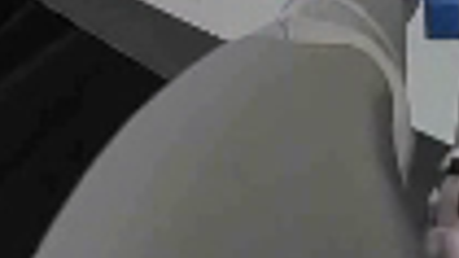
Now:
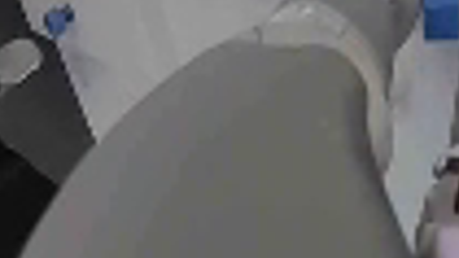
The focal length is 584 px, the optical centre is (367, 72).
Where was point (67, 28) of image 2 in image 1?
out of view
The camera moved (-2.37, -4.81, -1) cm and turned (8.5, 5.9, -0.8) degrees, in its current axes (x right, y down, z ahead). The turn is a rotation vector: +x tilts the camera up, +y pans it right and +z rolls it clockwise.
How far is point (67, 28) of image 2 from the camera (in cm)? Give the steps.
Same point in image 1: out of view, so can't triangulate
Depth ~ 30.4 cm
